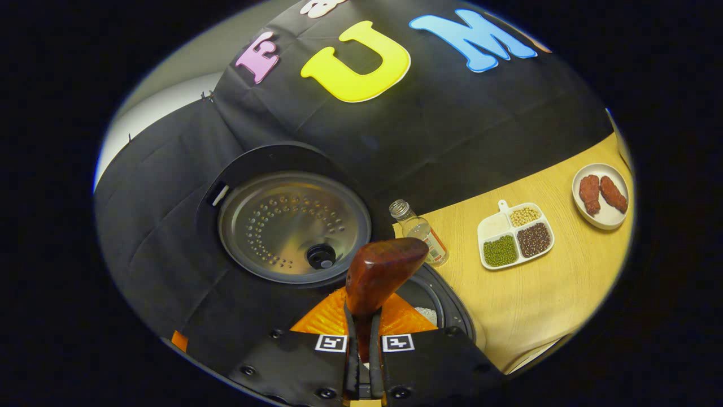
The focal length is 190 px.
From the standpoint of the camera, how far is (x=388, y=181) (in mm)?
649

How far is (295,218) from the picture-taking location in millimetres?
204

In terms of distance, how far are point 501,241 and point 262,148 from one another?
0.436 m

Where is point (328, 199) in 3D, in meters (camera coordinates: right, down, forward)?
(-0.040, -0.009, 0.205)

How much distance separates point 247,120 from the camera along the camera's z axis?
2.117 ft

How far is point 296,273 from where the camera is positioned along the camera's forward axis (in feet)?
0.757

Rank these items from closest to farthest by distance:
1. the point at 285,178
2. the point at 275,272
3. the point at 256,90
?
the point at 285,178, the point at 275,272, the point at 256,90

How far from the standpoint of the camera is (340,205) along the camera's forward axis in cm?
21.5

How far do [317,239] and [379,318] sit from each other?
16.0 cm

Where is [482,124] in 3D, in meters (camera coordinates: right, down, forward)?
(0.358, -0.280, 0.408)

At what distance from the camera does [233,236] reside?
173mm

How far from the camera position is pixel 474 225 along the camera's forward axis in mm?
411

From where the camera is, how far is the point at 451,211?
53.6cm

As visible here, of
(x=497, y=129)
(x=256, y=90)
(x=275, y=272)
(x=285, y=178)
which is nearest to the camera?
(x=285, y=178)

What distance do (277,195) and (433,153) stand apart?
0.507 m

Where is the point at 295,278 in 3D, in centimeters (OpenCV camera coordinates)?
(-9.7, 11.6, 22.8)

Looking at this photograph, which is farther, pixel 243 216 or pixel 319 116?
pixel 319 116

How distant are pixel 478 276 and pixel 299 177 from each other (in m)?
0.369

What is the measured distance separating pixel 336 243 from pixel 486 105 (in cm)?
57.4

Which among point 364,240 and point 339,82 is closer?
point 364,240

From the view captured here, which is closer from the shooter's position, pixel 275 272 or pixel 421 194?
pixel 275 272

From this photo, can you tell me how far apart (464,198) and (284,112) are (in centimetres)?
79.6

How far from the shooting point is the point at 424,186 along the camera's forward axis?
1.997 ft
